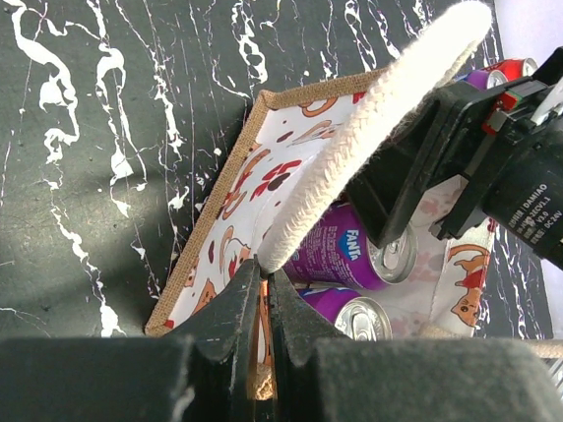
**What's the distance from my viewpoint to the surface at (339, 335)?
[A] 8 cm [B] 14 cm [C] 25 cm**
A

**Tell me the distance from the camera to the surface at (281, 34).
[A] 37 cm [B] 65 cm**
A

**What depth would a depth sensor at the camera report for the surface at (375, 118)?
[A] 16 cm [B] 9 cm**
B

